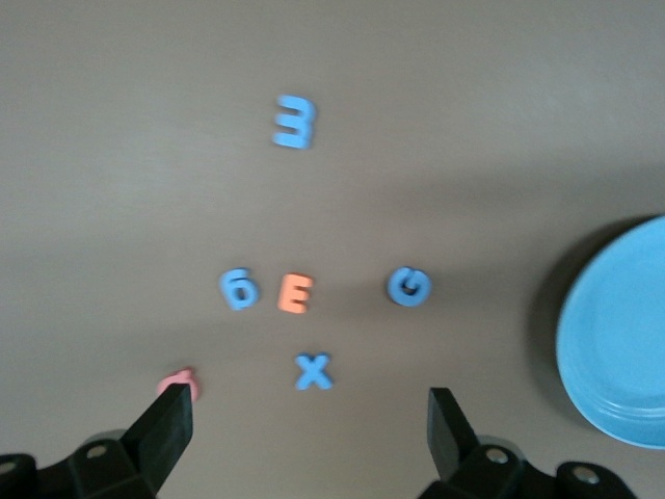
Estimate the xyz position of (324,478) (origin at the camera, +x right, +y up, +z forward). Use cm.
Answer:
(-1.0, -21.1, 37.5)

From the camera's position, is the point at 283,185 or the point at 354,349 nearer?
the point at 283,185

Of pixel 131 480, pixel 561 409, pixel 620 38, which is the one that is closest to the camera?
pixel 131 480

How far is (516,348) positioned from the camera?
346 millimetres

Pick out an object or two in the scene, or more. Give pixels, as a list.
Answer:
- pink letter (187, 375)

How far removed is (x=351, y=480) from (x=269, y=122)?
0.328 metres

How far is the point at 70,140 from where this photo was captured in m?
0.318

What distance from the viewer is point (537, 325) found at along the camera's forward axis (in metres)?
0.342

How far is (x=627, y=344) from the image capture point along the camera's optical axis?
336 mm

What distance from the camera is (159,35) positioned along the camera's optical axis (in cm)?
30.2

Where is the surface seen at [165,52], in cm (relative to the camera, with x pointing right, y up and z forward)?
(-12.9, 15.3, 30.4)

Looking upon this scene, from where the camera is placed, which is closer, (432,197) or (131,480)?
(131,480)

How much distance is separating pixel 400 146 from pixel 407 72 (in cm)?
5.5

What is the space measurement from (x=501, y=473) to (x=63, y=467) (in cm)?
11.1

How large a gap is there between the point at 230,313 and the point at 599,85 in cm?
34.4

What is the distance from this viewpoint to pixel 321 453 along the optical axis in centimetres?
37.0

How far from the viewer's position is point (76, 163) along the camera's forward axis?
0.321m

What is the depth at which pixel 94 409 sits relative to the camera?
0.365 metres
